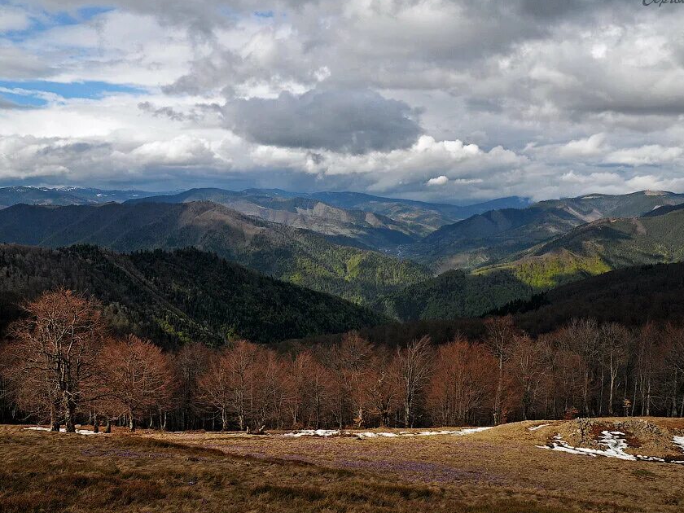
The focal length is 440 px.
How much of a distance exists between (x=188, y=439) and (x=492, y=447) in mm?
35031

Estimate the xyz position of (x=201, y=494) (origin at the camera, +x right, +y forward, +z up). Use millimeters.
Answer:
(-6278, 19862, -10672)

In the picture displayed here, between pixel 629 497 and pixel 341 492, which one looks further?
pixel 629 497

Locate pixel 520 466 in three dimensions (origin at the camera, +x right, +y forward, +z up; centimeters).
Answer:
(1584, 3857, -1861)

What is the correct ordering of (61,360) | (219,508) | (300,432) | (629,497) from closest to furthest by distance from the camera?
(219,508) < (629,497) < (61,360) < (300,432)

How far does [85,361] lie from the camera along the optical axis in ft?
171

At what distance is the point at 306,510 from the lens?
18840 mm

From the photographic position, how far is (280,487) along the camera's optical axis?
21.6 metres

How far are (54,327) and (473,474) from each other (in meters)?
42.9

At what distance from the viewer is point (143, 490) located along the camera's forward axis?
1920cm

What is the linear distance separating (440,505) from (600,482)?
824 inches

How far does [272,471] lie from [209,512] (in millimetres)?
9418

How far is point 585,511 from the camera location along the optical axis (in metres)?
22.3

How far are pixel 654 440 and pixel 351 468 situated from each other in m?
40.2

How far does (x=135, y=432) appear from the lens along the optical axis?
2459 inches

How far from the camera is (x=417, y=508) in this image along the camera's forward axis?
67.4 feet

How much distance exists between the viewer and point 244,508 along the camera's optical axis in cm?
1861

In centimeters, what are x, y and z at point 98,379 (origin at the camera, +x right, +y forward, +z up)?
(-2928, 5363, -1487)

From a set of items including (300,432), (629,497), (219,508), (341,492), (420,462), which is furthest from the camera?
(300,432)

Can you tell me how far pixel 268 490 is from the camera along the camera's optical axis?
2121 cm

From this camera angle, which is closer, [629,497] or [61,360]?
[629,497]

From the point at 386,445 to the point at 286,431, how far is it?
23.4m

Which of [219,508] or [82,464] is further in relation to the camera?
[82,464]
